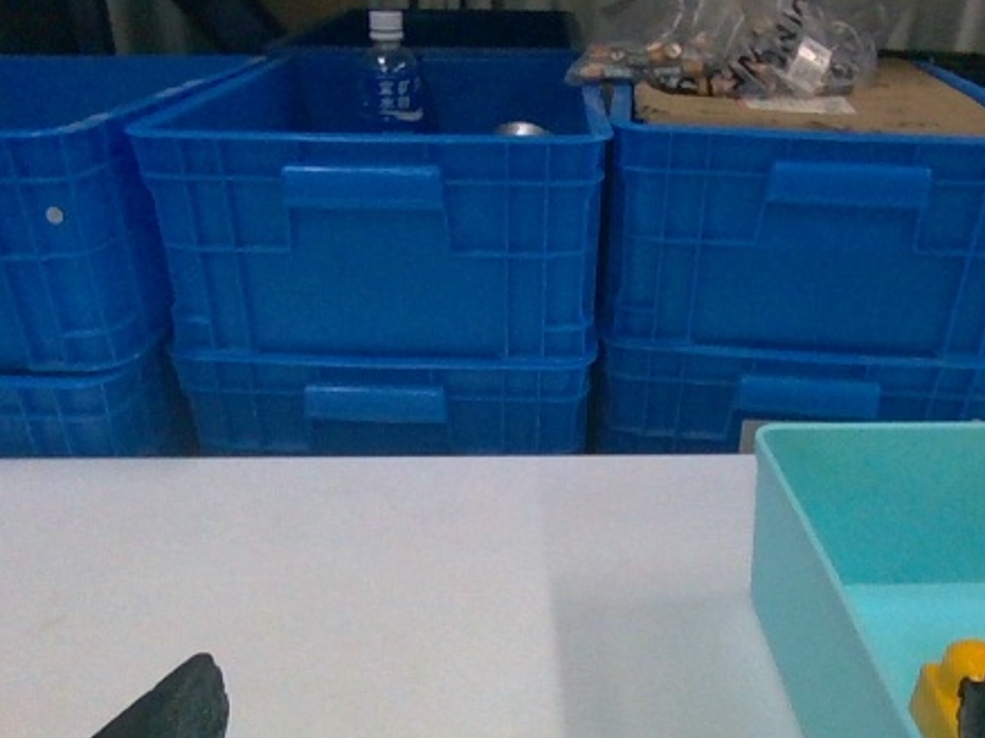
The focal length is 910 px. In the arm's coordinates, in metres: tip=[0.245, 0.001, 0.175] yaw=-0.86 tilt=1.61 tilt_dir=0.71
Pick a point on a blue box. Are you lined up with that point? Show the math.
Blue box: at (833, 642)
Where the gripper would land if lowered straight down: below the image
Offset right in the image ≈ 0.111 m
Offset up in the image ≈ 0.200 m
Image right, in the arm's axes = (cos(yaw), sin(yaw)) = (cos(-0.86), sin(-0.86)) = (0.652, -0.758)
Image up, in the arm's axes = (-sin(yaw), cos(yaw)) = (0.758, 0.652)
Move = offset right * image right + offset up * image up = 0.111 * (0.652, -0.758) + 0.200 * (0.758, 0.652) = (0.224, 0.046) m
New position = tip + move = (0.245, 0.001) + (0.224, 0.046) = (0.469, 0.047) m
Length of the move = sqrt(0.224^2 + 0.046^2) = 0.229 m
Lined up (within 0.02 m)? 0.229 >= 0.02, so no
